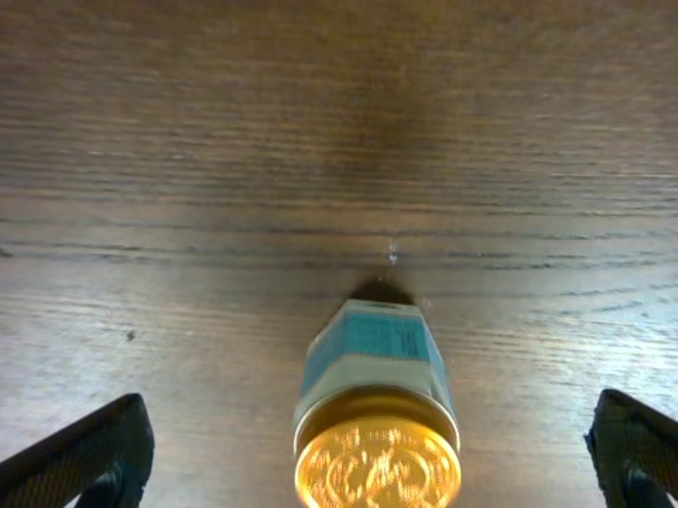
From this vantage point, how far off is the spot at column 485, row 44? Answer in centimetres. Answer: 11
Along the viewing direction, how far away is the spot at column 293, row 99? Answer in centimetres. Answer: 12
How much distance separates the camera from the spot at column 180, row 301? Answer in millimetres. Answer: 150
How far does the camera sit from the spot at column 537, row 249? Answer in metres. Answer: 0.13
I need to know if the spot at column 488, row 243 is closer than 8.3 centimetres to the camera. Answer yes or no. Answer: No.
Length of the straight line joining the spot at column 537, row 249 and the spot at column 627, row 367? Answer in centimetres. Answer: 6
